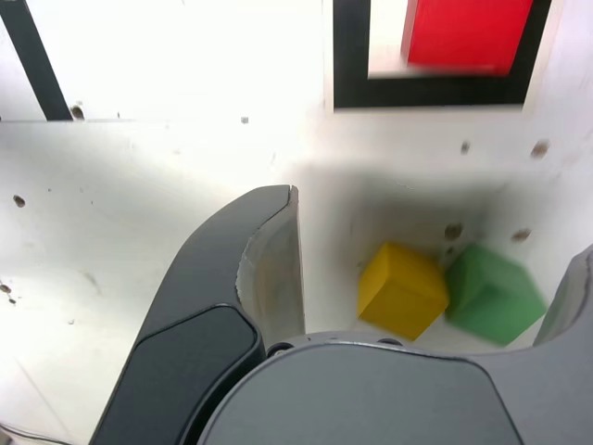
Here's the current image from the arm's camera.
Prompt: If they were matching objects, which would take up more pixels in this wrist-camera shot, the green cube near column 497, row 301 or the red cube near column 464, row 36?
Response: the red cube

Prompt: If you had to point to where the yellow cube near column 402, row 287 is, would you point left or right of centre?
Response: right

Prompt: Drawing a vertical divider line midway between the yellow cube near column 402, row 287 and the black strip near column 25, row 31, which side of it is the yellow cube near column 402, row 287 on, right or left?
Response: right

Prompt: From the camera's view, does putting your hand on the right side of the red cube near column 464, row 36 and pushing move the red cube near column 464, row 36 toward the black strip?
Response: yes

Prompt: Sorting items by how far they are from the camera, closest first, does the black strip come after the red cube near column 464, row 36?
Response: yes

